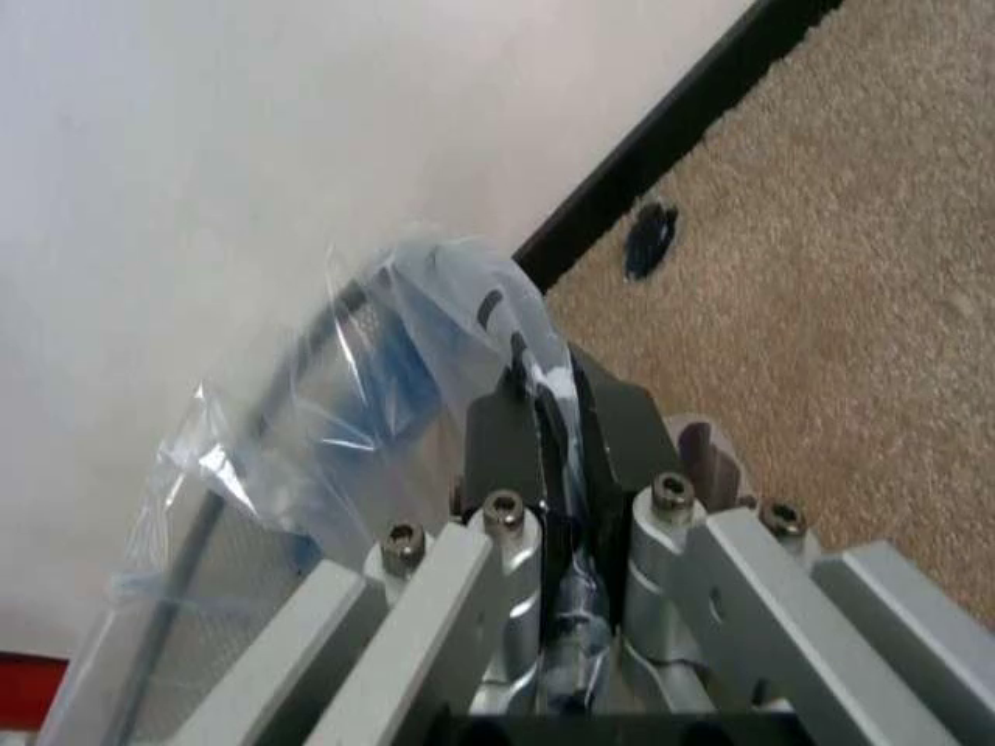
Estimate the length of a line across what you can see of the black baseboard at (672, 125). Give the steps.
Real span ≈ 4.7 cm
Edges: (654, 107), (693, 147)
Span in pixels = sqrt((693 - 654)^2 + (147 - 107)^2) = 56 px
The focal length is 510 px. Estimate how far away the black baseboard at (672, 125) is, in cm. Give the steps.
Depth = focal length * real span / span in pixels = 510 * 4.7 / 56 = 42.8 cm
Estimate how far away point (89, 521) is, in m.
0.587
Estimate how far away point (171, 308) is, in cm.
44.6
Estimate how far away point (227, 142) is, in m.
0.375
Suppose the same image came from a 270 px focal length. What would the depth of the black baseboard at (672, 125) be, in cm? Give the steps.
Depth = focal length * real span / span in pixels = 270 * 4.7 / 56 = 22.7 cm
